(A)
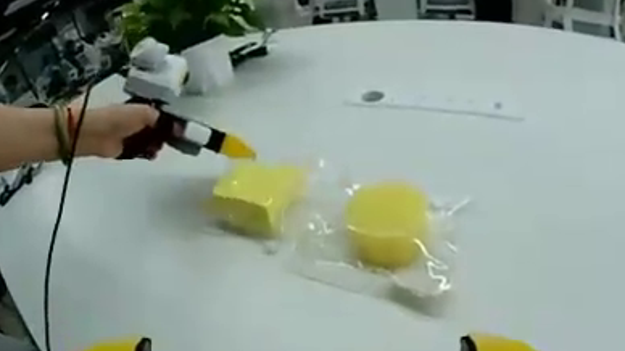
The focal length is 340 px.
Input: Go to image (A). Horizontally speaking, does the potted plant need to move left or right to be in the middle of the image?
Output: right
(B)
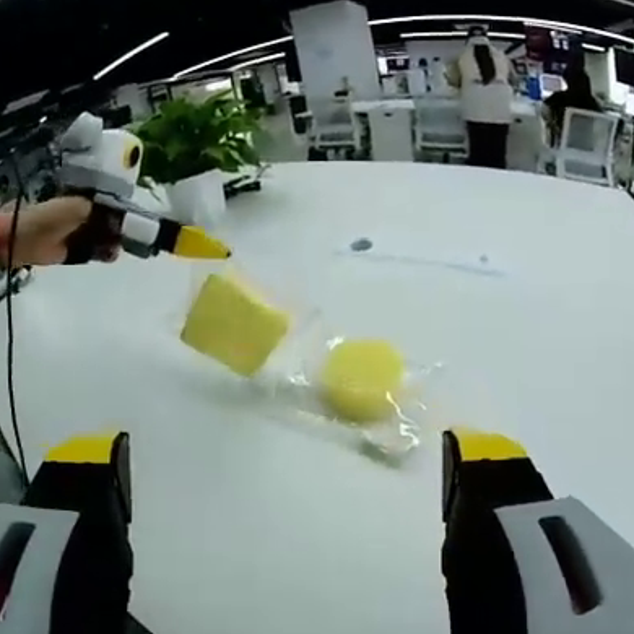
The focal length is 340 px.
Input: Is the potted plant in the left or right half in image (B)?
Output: left
